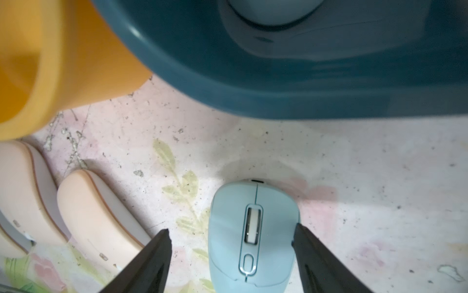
the yellow bin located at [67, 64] fingertip range (cm)	10
measured depth of the blue mouse (cm)	10
lateral correction for the blue mouse	right
